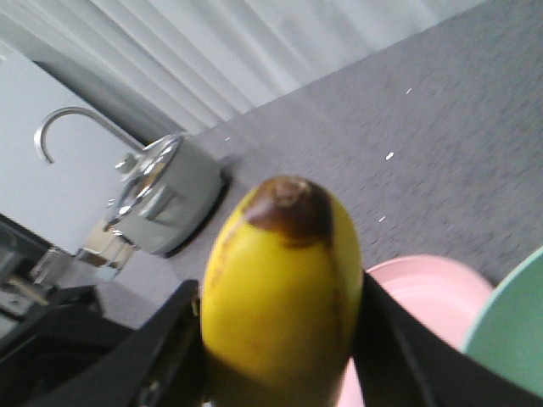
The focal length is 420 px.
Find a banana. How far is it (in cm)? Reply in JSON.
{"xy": [281, 281], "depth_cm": 8.2}
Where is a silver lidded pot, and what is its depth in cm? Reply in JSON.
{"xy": [161, 199], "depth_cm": 78.5}
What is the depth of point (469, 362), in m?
0.074
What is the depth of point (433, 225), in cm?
41.1
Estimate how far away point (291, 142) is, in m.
0.794
